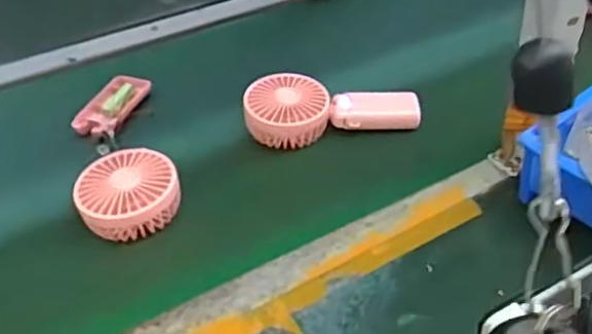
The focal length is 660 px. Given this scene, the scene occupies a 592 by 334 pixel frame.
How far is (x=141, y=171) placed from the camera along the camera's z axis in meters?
0.634

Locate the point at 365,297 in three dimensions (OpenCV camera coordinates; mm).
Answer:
(58, 108, 545)

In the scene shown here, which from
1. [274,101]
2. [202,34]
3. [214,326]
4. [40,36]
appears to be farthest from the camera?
[40,36]

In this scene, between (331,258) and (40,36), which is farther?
(40,36)

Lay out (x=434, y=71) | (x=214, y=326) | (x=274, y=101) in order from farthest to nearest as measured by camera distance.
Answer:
(x=434, y=71) → (x=274, y=101) → (x=214, y=326)

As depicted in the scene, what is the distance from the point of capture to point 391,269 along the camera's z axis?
564 mm

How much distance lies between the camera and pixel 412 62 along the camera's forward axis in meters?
0.820

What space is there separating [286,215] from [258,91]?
133 mm

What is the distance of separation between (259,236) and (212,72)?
24.9cm

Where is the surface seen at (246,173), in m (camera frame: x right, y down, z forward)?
(-0.051, 0.006, 0.715)

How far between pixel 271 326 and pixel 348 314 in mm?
62

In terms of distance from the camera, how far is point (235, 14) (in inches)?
35.97

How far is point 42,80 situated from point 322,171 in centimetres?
35.8

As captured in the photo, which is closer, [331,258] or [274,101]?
[331,258]

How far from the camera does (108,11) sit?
39.36 inches

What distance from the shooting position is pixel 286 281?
1.864 ft

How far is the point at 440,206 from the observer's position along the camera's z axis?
602 mm

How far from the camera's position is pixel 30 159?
0.723 meters

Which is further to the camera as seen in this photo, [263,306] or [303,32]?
[303,32]

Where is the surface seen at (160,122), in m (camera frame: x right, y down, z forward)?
(-0.149, -0.050, 0.759)

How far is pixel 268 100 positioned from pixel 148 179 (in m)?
0.148

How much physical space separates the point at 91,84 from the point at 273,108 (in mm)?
244

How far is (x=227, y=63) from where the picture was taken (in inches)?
33.26
